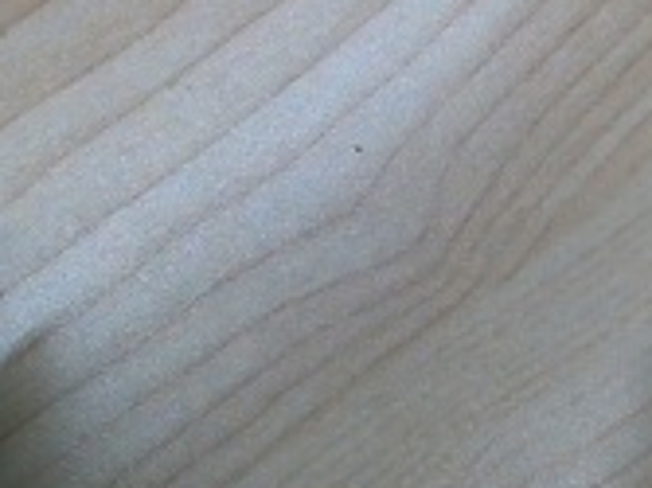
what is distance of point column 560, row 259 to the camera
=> 10.2 cm
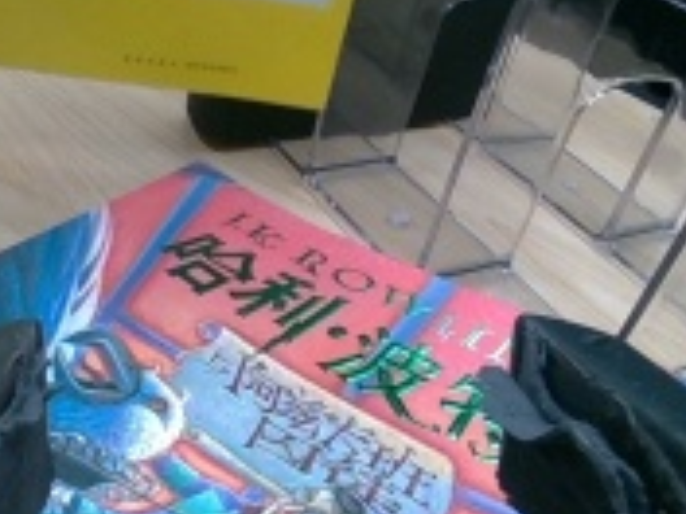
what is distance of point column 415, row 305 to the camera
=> 22.5 cm
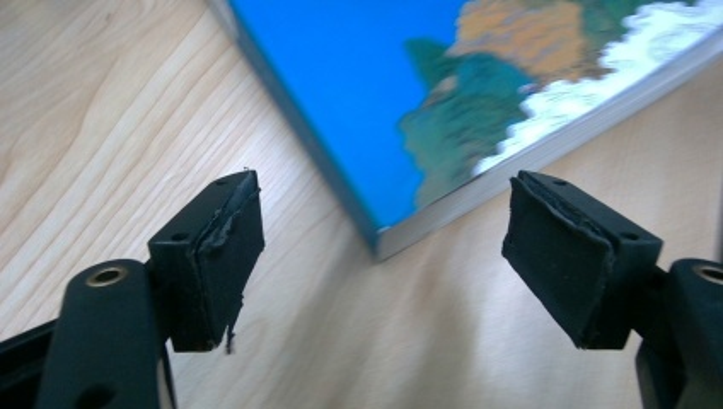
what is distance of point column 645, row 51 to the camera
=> 13.1 cm
